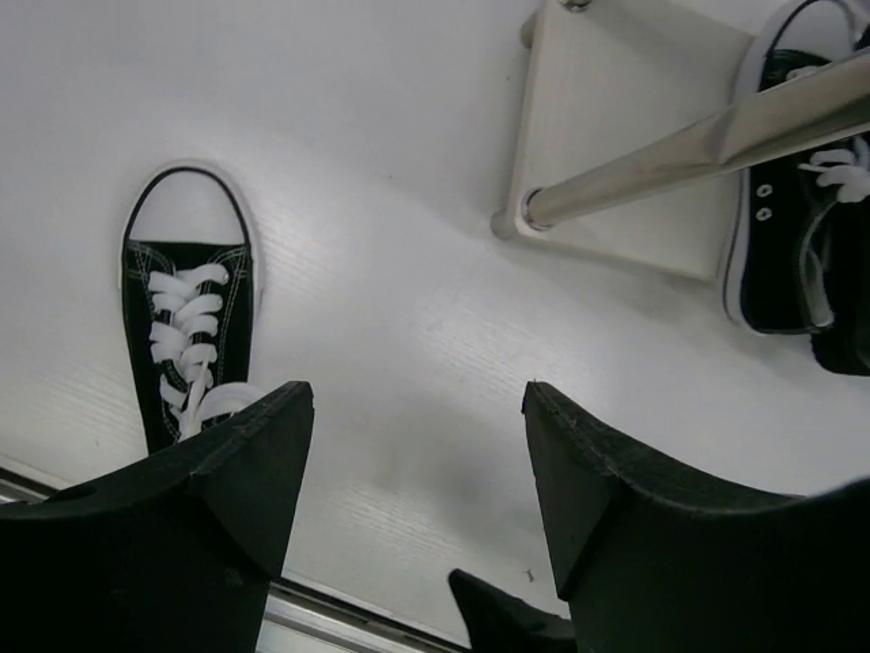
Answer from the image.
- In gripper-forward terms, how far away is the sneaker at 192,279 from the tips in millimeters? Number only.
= 148
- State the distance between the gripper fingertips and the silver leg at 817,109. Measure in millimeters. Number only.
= 156
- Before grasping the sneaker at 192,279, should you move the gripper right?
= no
